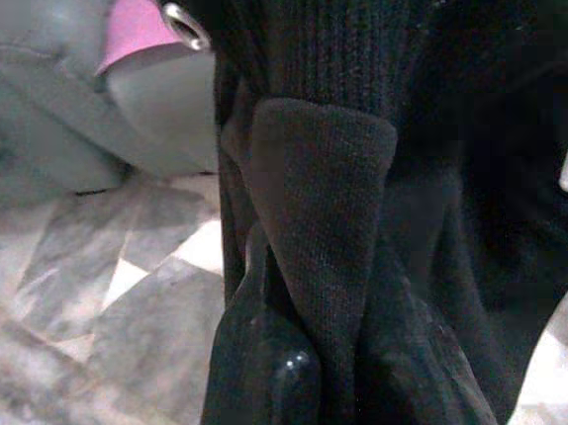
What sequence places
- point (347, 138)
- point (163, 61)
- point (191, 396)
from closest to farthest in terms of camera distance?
point (347, 138)
point (163, 61)
point (191, 396)

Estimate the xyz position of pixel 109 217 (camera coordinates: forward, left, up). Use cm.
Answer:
(105.3, 45.7, -1.4)

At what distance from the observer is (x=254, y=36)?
63 millimetres

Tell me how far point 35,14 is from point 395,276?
0.687 meters

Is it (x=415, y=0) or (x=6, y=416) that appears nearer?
(x=415, y=0)

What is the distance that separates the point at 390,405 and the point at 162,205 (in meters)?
1.014

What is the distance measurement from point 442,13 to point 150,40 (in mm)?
610

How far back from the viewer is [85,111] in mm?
714

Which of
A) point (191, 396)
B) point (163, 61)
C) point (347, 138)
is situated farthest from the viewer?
point (191, 396)

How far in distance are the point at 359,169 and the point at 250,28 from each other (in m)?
0.029

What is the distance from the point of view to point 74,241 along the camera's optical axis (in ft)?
3.480

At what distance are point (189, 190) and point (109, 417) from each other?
1.730ft

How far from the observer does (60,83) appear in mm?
637

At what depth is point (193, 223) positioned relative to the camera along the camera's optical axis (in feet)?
3.171

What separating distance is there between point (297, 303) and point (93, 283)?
105.3cm

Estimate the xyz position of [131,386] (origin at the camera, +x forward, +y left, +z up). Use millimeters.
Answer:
(865, 326, -372)

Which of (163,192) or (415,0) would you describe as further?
(163,192)

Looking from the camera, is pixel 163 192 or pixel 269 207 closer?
pixel 269 207

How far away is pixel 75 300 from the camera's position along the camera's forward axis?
0.983 m

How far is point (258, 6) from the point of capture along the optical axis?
6.1 cm

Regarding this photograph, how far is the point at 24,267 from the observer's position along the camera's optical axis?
108.0 centimetres

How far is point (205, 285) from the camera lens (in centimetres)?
90.3

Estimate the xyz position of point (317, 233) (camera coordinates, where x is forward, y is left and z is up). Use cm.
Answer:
(5.7, -0.5, -0.3)
